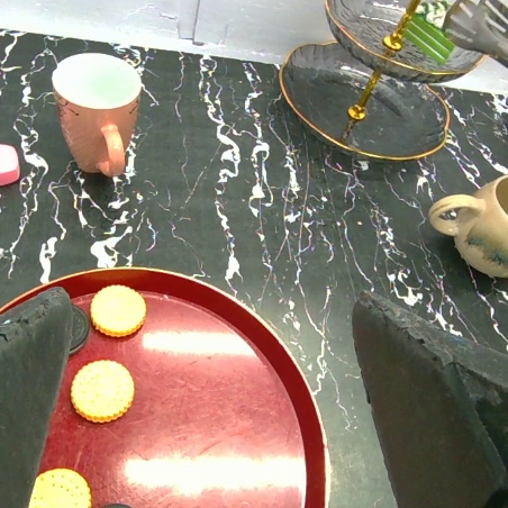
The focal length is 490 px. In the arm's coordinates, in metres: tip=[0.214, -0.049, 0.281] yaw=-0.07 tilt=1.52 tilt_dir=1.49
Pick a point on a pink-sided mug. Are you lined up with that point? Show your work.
Pink-sided mug: at (96, 81)
Where the gripper would land if lowered straight down: (143, 476)
Error right in the picture: about -0.082 m
Error up in the picture: about 0.321 m
Picture right, in the arm's axes = (cos(yaw), sin(yaw)) = (cos(-0.07), sin(-0.07)) = (0.998, -0.070)
Picture up, in the arm's axes = (-sin(yaw), cos(yaw)) = (0.070, 0.998)
Move = error right * picture right + error up * picture up = -0.082 * (0.998, -0.070) + 0.321 * (0.070, 0.998) = (-0.059, 0.326) m
Goal = tip + move = (0.214, -0.049) + (-0.059, 0.326) = (0.155, 0.277) m
Distance to move = sqrt((-0.059)^2 + 0.326^2) = 0.331 m
Lined up (within 0.02 m)? 0.331 >= 0.02, so no
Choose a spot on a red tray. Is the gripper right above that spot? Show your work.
Red tray: at (215, 443)
Where the gripper would land if lowered straight down: (143, 476)
Error right in the picture: about 0.054 m
Error up in the picture: about 0.026 m
Picture right, in the arm's axes = (cos(yaw), sin(yaw)) = (cos(-0.07), sin(-0.07)) = (0.998, -0.070)
Picture up, in the arm's axes = (-sin(yaw), cos(yaw)) = (0.070, 0.998)
Move = error right * picture right + error up * picture up = 0.054 * (0.998, -0.070) + 0.026 * (0.070, 0.998) = (0.056, 0.022) m
Goal = tip + move = (0.214, -0.049) + (0.056, 0.022) = (0.270, -0.027) m
Distance to move = sqrt(0.056^2 + 0.022^2) = 0.060 m
Lined up (within 0.02 m)? 0.060 >= 0.02, so no
